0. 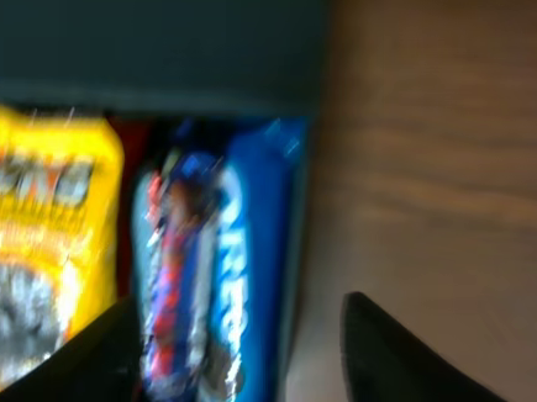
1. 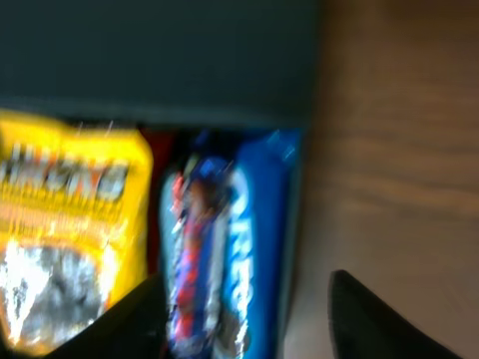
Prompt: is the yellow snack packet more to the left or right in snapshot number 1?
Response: left

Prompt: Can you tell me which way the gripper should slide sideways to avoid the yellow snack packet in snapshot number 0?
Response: right

